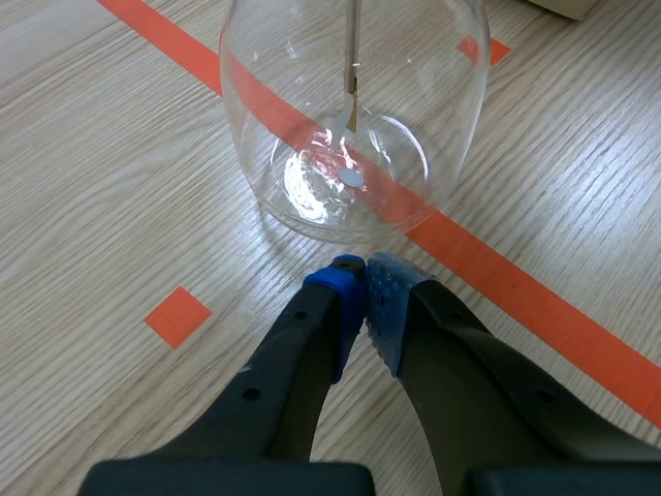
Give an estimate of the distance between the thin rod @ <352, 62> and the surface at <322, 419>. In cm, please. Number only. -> 12.5
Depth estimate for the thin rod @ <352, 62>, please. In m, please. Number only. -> 0.139
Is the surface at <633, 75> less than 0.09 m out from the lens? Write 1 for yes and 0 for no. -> 0
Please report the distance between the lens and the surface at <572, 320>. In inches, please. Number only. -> 6.1
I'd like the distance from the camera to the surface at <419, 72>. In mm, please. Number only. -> 217
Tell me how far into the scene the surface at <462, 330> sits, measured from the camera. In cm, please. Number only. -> 8.3
